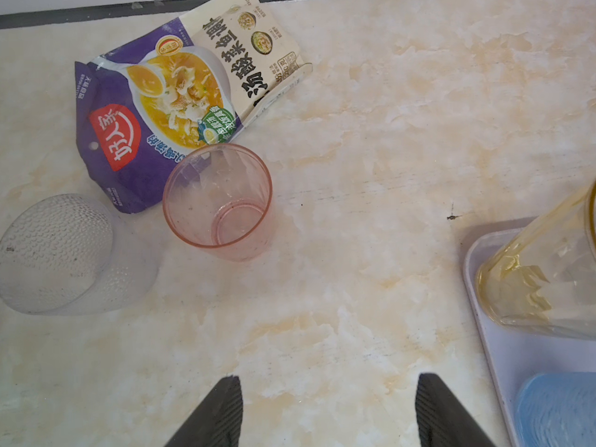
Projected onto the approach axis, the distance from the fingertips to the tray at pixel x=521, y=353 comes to 114 millimetres.
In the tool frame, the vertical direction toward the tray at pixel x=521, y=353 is down.
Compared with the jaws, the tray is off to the right.
